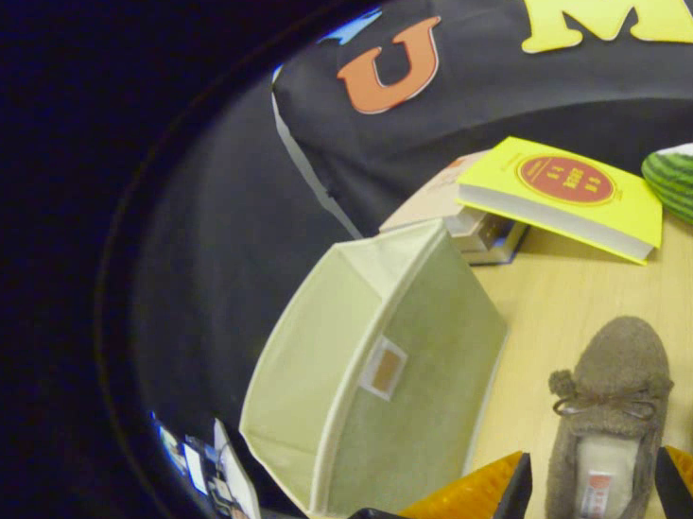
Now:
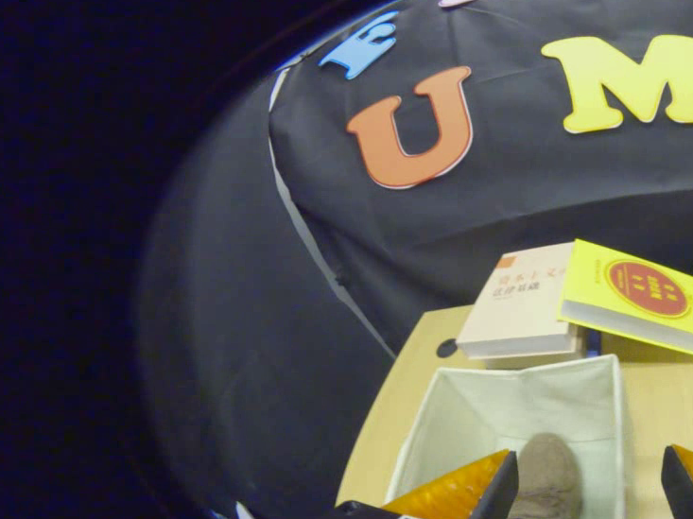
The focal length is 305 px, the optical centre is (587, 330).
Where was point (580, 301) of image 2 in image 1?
[475, 184]
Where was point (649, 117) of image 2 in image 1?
[610, 36]
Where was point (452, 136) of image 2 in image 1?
[421, 67]
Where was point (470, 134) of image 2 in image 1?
[436, 63]
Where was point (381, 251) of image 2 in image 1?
[363, 168]
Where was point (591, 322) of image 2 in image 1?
[486, 205]
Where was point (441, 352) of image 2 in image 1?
hidden
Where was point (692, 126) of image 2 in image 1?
[661, 44]
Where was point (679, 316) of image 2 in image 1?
[591, 205]
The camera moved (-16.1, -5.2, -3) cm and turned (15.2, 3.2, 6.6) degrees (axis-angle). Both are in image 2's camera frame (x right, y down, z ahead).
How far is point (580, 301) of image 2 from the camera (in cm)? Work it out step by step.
Same point in image 1: (475, 184)
Lens distortion: too large to triangulate
Depth by eye ≈ 35.5 cm
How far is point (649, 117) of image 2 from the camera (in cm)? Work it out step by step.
Same point in image 1: (610, 36)
Lens distortion: too large to triangulate
Depth by eye ≈ 43.7 cm
